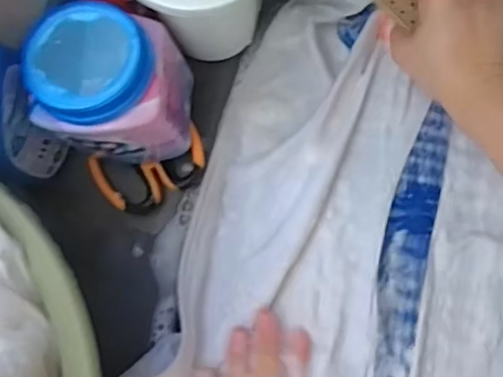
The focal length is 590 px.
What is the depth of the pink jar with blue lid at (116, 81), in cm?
42.0
